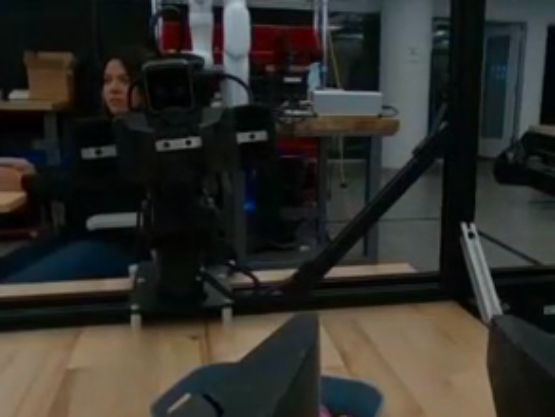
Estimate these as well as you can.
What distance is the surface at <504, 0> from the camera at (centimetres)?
~500.4 centimetres.
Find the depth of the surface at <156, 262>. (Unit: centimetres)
~79.7 centimetres.
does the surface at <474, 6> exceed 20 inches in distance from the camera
Yes.
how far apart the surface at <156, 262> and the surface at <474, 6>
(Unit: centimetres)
~50.1 centimetres.
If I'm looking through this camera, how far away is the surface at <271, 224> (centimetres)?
~336.3 centimetres.
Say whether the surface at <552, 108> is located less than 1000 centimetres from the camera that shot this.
Yes.
